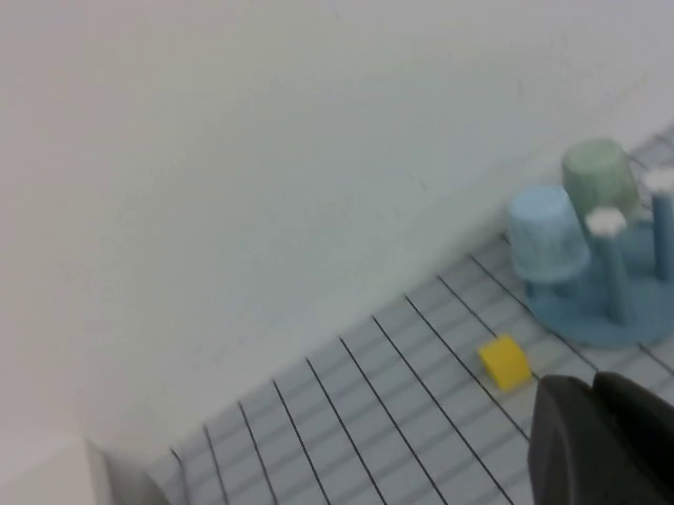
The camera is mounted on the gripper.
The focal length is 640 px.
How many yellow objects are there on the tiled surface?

There is one yellow object on the tiled surface.

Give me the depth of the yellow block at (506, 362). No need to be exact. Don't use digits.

sixty-two centimetres

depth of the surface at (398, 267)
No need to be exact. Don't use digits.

seventy-eight centimetres

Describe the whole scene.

A pale tiled surface with dark lines runs along a plain light grey wall. On the right, a light blue cup and a pale green cup sit by a blue stand with white-tipped posts, and a small yellow block lies nearby. Part of a dark gripper shows at the lower right, and the edge of a white object is at the lower left.

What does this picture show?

It shows a tiled surface against a plain wall, with two pastel cups by a blue stand, a small yellow block and part of a dark gripper.

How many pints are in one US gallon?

There are eight pints in one US gallon.

